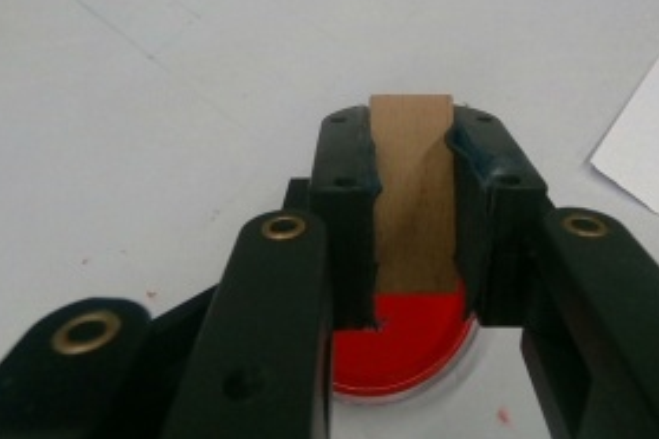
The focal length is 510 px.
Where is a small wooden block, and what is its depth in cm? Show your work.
Position in the image: (409, 119)
Endpoints: (411, 94), (416, 290)
Span in pixels = √((416 − 411)² + (290 − 94)²) = 196 px
Actual span ≈ 3.8 cm
Distance = focal length × actual span ÷ span in pixels = 510 × 3.8 ÷ 196 = 9.9 cm
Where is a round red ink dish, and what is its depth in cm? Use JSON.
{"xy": [393, 359], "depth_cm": 16.9}
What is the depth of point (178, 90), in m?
0.231
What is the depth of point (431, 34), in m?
0.234
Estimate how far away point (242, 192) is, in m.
0.210
